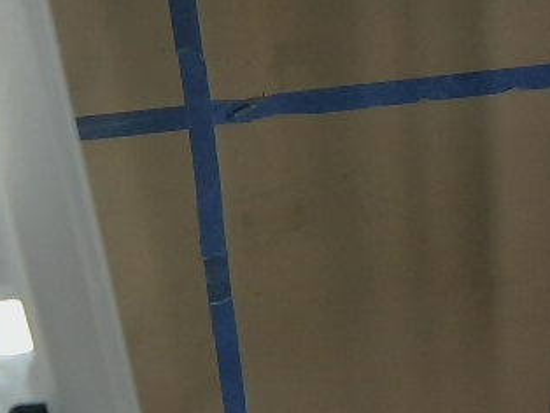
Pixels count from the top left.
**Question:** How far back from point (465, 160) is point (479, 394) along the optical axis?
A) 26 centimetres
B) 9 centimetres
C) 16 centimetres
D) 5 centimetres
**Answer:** D

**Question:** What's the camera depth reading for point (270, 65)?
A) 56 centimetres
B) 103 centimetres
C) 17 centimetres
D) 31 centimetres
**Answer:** D

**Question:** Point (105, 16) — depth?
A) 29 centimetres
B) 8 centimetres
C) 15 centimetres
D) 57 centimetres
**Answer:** A

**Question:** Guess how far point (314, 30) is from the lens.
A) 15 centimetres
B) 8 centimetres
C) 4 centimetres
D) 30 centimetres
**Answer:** D

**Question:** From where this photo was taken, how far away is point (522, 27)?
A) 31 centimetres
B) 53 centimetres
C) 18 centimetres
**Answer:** A

